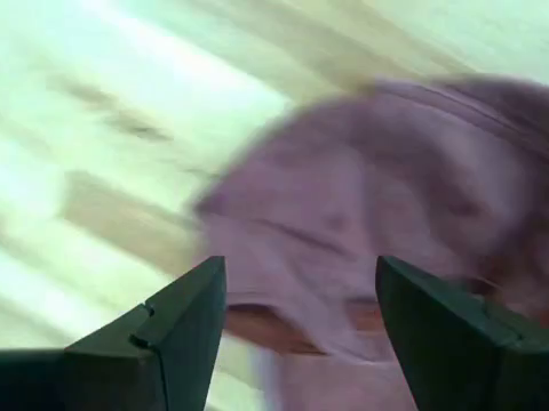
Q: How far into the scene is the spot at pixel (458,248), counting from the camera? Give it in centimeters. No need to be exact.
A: 18 centimeters
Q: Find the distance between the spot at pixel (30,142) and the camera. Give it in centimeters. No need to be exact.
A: 21 centimeters
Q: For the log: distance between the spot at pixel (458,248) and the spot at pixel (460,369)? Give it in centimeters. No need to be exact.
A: 13 centimeters
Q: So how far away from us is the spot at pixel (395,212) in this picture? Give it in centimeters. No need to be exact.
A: 18 centimeters
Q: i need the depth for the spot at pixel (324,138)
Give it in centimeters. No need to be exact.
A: 17 centimeters
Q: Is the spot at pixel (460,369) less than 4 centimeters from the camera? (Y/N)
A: N
